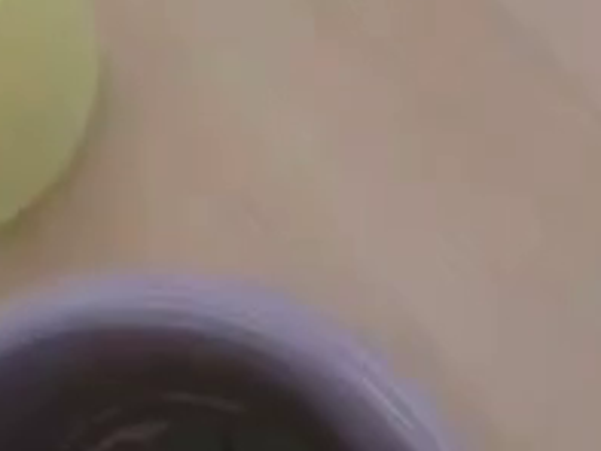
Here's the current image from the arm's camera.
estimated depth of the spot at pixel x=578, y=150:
24 centimeters.
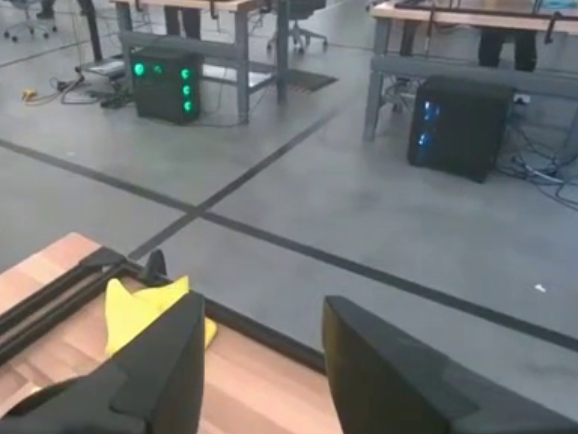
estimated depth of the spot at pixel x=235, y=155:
317 centimeters.
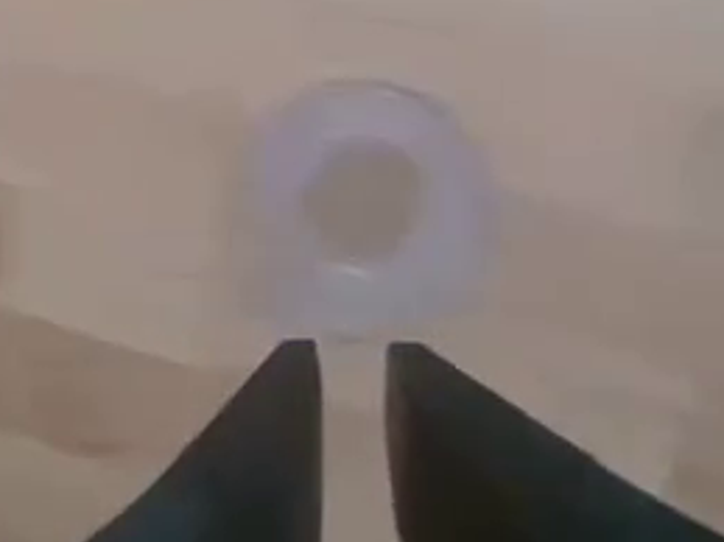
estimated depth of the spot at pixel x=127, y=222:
34 centimeters.
